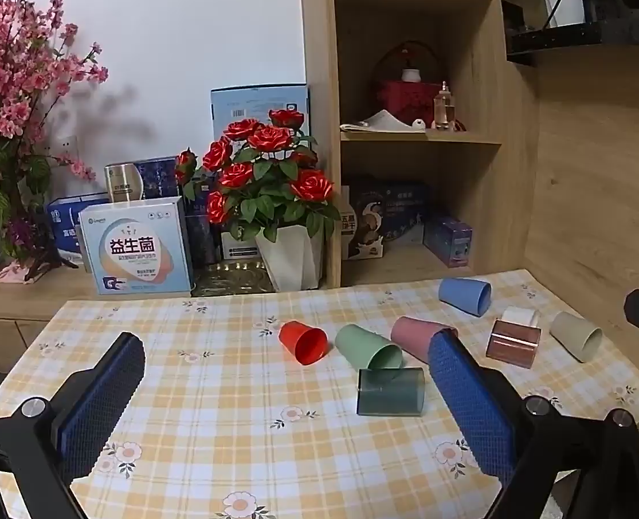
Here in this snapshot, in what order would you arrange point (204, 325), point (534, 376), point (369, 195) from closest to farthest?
point (534, 376), point (204, 325), point (369, 195)

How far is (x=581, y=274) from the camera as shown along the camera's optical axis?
2.148 feet

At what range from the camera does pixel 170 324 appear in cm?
67.7

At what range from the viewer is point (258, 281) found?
2.999 ft

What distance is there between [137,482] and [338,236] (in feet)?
1.989

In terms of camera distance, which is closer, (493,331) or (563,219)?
(493,331)

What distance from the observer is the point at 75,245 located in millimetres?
953

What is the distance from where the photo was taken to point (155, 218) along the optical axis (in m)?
0.776

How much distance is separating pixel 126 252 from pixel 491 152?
958mm

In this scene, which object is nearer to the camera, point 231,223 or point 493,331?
point 493,331

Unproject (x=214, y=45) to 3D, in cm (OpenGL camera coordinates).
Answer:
(-30.3, 63.5, -87.7)

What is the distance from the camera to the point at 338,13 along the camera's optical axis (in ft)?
2.754

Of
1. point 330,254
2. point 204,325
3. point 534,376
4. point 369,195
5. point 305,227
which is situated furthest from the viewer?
point 369,195

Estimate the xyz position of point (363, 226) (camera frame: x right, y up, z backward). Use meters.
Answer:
(0.125, 0.092, -0.995)

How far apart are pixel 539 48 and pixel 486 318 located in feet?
1.928

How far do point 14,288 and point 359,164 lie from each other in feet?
3.914

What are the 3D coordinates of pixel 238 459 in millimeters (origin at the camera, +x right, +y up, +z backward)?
(-97, -261, -397)

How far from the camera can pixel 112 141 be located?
36.85 inches

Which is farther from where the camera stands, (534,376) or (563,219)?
(563,219)

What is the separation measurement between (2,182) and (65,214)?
25.3cm

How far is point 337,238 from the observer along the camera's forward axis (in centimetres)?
77.0

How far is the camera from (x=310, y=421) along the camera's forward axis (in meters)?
0.465

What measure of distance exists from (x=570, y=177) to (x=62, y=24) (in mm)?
1551
